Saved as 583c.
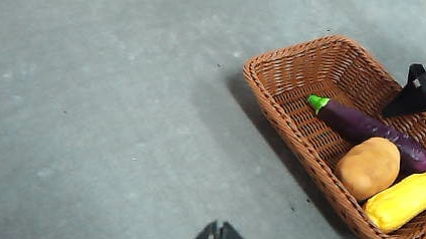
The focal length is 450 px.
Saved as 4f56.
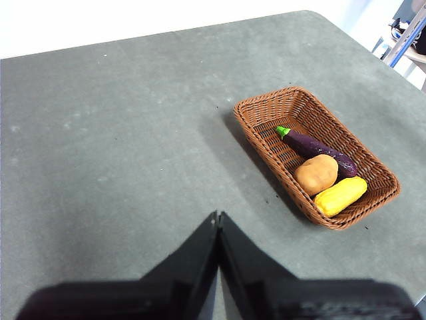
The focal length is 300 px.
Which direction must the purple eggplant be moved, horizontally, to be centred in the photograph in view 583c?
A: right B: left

B: left

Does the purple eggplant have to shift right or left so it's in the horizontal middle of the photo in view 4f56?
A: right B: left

B: left

